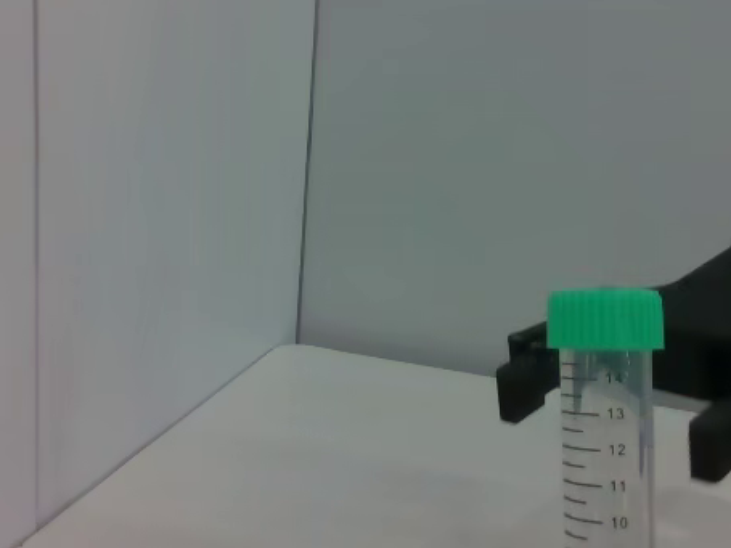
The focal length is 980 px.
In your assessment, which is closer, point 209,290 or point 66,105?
point 66,105

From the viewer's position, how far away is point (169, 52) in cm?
56.8

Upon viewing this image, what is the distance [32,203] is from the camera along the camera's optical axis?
1.549 ft

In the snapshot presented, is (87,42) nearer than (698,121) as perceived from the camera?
Yes

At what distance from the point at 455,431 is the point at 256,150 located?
247mm

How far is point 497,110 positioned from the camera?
2.496ft

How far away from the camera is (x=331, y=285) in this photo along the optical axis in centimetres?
83.9

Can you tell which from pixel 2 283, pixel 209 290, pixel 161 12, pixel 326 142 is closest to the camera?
pixel 2 283

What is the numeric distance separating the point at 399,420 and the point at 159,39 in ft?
1.032

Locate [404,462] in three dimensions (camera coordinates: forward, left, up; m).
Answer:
(0.641, -0.025, -0.122)

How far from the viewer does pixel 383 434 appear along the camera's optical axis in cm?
67.7

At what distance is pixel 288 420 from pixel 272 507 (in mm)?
121

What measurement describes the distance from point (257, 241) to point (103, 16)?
268 mm

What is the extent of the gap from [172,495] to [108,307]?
11.6cm

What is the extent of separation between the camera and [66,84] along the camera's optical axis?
1.575 ft

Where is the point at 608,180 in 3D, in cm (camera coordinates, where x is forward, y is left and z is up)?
(74.9, -18.6, 7.2)

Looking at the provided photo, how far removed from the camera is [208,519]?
550 mm

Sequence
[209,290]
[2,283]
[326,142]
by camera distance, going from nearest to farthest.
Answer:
[2,283], [209,290], [326,142]

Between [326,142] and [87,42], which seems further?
[326,142]

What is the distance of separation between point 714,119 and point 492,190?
0.564 feet

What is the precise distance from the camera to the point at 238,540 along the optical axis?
533 mm

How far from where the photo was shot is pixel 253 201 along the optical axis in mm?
716

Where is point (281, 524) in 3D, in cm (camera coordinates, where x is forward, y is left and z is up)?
(55.2, 4.6, -14.0)
